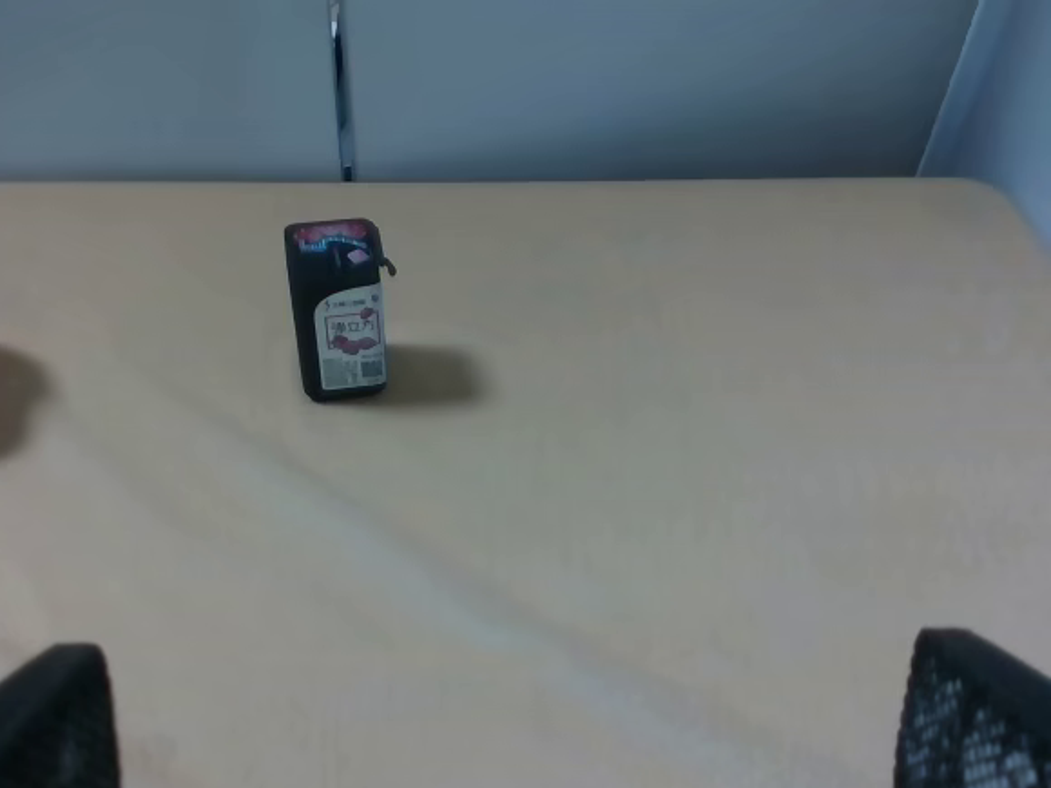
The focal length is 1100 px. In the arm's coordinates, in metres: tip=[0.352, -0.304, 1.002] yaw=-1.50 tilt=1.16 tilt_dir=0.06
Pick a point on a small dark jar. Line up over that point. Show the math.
Small dark jar: at (337, 308)
Spot straight below the gripper: below the image
Error right in the image ≈ -0.047 m
Error up in the image ≈ 0.331 m
Image right, in the arm's axes = (cos(yaw), sin(yaw)) = (cos(-1.50), sin(-1.50)) = (0.071, -0.997)
Image up, in the arm's axes = (-sin(yaw), cos(yaw)) = (0.997, 0.071)
Move = error right · image right + error up · image up = -0.047 · (0.071, -0.997) + 0.331 · (0.997, 0.071) = (0.327, 0.070) m
Target = tip + move = (0.352, -0.304) + (0.327, 0.070) = (0.679, -0.234) m
Length of the move = √(0.327² + 0.070²) = 0.334 m
Lined up to begin with (within 0.02 m)? 0.334 ≥ 0.02, so no
